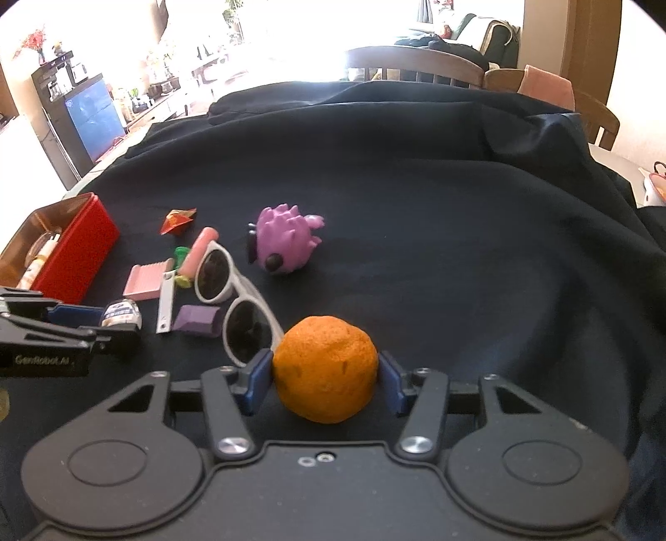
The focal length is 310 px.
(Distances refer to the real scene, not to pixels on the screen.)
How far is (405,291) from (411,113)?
21.1 centimetres

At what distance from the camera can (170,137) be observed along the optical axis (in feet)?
1.440

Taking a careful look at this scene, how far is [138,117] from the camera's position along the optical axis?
2.006 m

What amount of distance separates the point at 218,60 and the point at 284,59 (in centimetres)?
116.1

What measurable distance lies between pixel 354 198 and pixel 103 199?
362mm

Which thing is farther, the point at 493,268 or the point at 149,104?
the point at 149,104

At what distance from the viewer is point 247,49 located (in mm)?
3310

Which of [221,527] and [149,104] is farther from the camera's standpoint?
[149,104]

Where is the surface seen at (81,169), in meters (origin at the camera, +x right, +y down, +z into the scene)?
(-1.816, -0.847, 1.643)

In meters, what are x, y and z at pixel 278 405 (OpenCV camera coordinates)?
(-0.029, 0.073, 0.175)

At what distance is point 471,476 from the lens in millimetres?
44

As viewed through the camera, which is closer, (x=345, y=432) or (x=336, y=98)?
(x=345, y=432)

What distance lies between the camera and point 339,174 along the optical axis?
1.013 ft

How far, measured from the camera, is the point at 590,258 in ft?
0.636

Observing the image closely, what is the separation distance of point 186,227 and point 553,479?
0.320 meters

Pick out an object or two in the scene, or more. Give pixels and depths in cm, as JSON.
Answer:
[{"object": "orange mandarin", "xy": [326, 368], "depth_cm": 11.1}]

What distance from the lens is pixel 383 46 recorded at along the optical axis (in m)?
0.712

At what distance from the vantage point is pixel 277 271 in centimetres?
21.8
